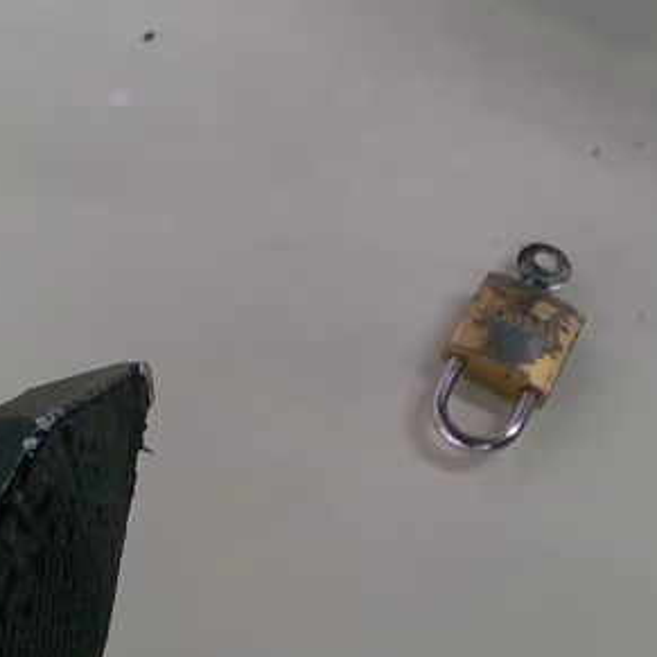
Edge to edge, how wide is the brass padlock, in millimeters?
23 millimeters
